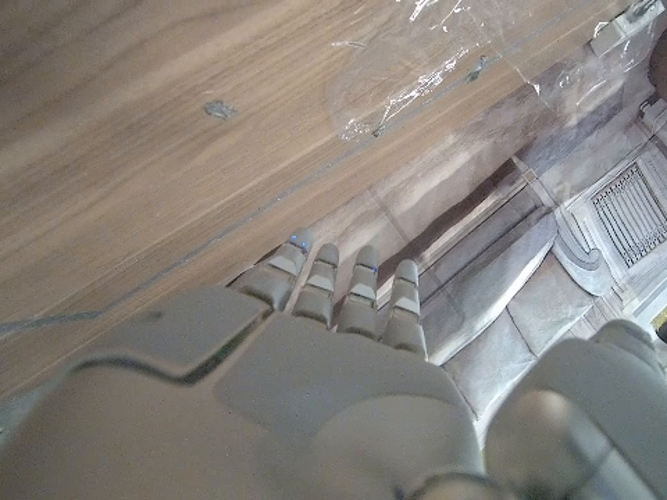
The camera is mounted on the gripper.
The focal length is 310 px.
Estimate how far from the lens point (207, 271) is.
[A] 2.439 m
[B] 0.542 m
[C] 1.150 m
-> B
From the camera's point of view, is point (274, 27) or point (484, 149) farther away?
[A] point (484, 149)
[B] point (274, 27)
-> A
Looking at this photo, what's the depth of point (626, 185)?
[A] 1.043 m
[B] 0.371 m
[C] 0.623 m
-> C
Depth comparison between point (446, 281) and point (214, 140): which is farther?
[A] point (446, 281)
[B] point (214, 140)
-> A
